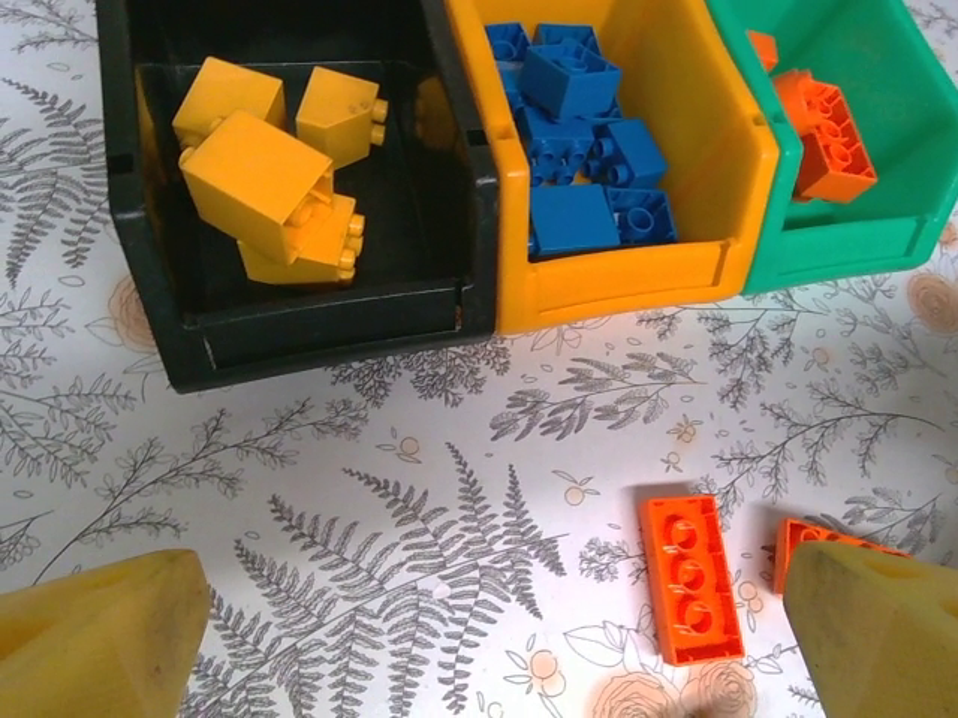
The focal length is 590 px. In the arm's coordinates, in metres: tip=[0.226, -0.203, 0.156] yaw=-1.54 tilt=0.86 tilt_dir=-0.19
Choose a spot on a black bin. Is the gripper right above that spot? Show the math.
Black bin: pixel (331, 337)
Going straight down, the gripper lands at: (401, 584)
Gap right in the image ~ -0.033 m
Gap up in the image ~ 0.085 m
Image right, in the arm's axes = (cos(yaw), sin(yaw)) = (cos(-1.54), sin(-1.54)) = (0.031, -1.000)
Image up, in the arm's axes = (-sin(yaw), cos(yaw)) = (1.000, 0.031)
Move = gap right * image right + gap up * image up = -0.033 * (0.031, -1.000) + 0.085 * (1.000, 0.031) = (0.084, 0.036) m
New position = tip + move = (0.226, -0.203) + (0.084, 0.036) = (0.310, -0.167) m
Length of the move = sqrt(0.084**2 + 0.036**2) = 0.091 m
Lined up (within 0.02 m)? 0.091 >= 0.02, so no
